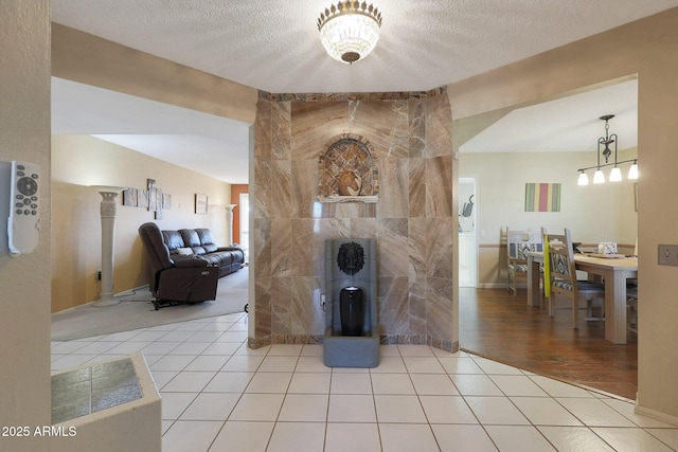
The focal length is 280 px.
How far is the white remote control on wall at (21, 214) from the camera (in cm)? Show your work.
Endpoints: (22, 161), (22, 254)
True span ≈ 21.4 cm
Apparent span = 254 − 161 = 93 px
Depth = focal length × true span ÷ apparent span = 280 × 21.4 ÷ 93 = 64.4 cm
